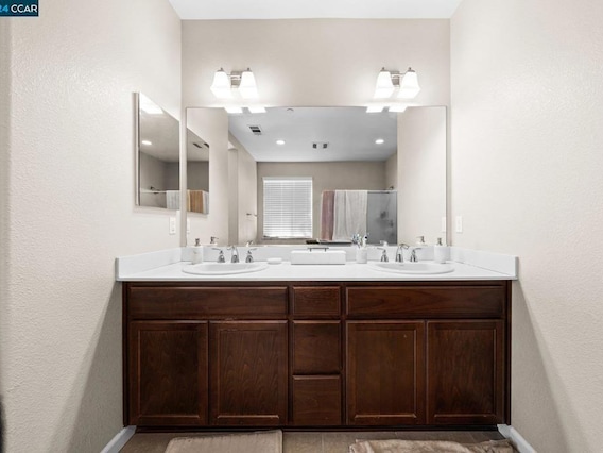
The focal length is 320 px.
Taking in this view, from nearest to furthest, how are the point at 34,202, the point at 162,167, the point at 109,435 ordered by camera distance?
the point at 34,202
the point at 109,435
the point at 162,167

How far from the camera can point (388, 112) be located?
2.27 metres

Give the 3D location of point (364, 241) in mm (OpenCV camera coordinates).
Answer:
(458, 110, 2259)

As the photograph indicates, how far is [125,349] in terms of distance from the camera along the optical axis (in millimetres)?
1662

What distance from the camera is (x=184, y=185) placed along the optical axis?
232cm

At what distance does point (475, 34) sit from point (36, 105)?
2268 mm

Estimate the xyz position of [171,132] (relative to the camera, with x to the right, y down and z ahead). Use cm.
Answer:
(-86, -62, 212)

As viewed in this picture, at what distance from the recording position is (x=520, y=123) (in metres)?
1.50

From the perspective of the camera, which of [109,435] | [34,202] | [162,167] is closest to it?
[34,202]

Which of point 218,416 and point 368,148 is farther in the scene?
point 368,148

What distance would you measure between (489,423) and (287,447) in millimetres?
1053

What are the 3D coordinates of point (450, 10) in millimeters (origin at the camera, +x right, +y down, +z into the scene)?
(1032, -1491, 2146)

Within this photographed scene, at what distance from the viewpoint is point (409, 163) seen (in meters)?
2.29

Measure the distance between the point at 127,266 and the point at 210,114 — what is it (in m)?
1.24

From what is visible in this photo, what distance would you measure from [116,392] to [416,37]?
9.39 feet

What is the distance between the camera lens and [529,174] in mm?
1438

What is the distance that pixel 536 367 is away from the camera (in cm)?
142

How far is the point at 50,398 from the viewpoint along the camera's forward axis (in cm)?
122

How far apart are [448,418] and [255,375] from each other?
1023 millimetres

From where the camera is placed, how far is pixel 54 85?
1.25m

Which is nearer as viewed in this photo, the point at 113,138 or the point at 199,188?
the point at 113,138

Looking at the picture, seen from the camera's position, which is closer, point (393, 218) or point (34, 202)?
point (34, 202)

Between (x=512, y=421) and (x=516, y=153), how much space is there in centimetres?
137
